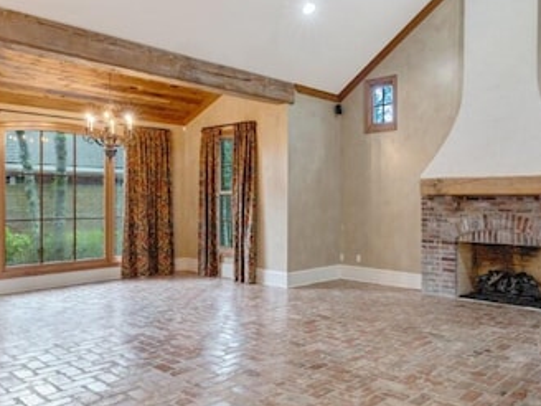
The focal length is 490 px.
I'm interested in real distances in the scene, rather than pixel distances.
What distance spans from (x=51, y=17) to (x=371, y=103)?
4415mm

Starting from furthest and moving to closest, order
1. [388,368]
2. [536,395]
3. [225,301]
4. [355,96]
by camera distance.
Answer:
[355,96] > [225,301] > [388,368] > [536,395]

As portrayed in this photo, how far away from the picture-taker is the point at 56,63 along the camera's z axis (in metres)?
6.90

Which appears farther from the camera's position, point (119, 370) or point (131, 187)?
point (131, 187)

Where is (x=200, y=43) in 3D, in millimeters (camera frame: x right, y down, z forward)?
(-785, -1889, 6056)

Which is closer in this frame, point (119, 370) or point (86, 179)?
point (119, 370)

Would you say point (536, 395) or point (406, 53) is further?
point (406, 53)

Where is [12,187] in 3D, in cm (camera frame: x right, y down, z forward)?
(-361, -22, 780)

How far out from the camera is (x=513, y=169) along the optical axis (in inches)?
215

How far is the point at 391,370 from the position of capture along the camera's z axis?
11.9 feet

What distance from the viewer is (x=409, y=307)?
5.71 meters

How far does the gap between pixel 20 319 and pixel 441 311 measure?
4.69m

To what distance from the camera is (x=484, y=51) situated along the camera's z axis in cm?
578

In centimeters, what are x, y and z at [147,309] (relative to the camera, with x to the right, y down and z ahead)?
(-142, 127, 621)

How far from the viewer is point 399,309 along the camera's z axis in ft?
18.5

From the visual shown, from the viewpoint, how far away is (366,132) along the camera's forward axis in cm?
765

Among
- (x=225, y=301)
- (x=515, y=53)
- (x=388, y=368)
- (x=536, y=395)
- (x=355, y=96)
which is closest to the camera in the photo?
(x=536, y=395)

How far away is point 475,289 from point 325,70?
3839 millimetres

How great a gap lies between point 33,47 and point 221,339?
10.8 ft

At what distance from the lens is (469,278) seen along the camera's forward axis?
634 centimetres

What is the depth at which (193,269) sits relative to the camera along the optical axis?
30.9 ft

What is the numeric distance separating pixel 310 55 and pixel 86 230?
15.1ft

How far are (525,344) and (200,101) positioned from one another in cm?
653
